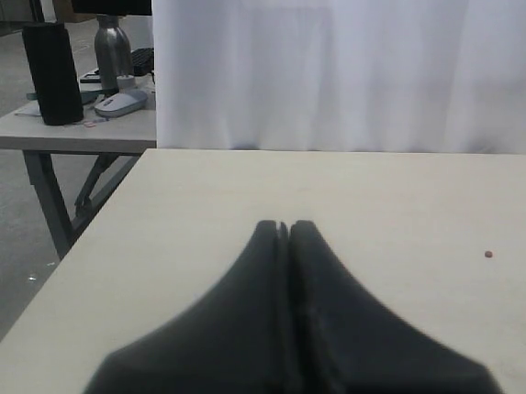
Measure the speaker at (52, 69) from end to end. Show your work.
True size ~ 18.8 cm
Edge pixels: (43, 23), (63, 124)
Size in the image = sqrt((63 - 43)**2 + (124 - 23)**2) = 103 px
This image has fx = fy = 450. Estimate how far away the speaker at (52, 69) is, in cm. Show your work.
Depth = focal length * true size / size in the image = 450 * 18.8 / 103 = 82.1 cm
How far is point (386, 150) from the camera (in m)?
0.708
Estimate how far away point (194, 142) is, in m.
0.712
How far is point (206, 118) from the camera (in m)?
0.690
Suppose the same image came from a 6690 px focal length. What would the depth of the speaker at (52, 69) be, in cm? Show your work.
Depth = focal length * true size / size in the image = 6690 * 18.8 / 103 = 1221.1 cm
